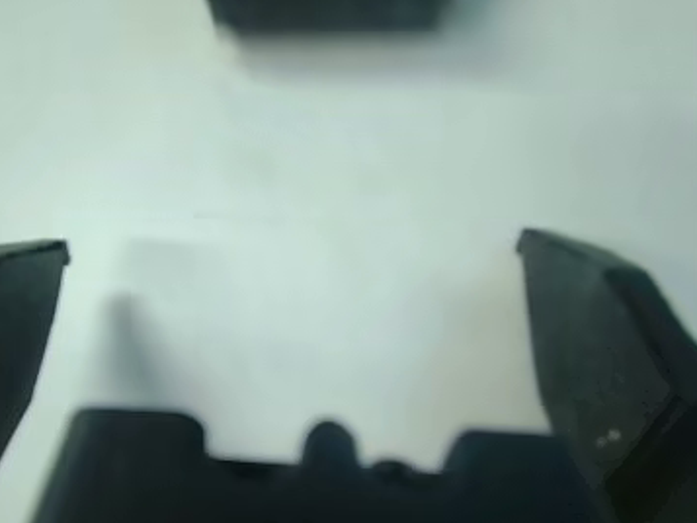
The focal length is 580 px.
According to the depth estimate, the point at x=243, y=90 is 14.1 cm from the camera.
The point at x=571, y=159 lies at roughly 13.5 cm from the camera.
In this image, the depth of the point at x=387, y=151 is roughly 13.6 cm.
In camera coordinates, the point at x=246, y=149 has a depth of 13.7 cm.
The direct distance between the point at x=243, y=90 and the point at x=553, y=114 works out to 7.1 cm.
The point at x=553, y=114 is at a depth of 13.8 cm.
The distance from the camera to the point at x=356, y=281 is 12.7 cm.
